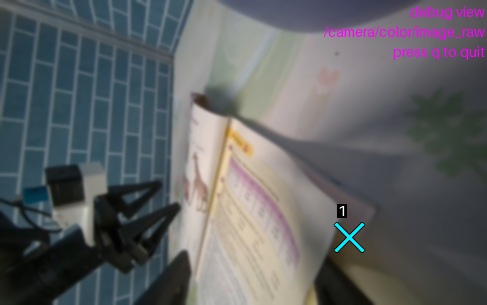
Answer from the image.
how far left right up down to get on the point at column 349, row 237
5.9 centimeters to the right and 0.6 centimeters up should do it.
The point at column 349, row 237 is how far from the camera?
It's roughly 9.9 centimeters from the lens.
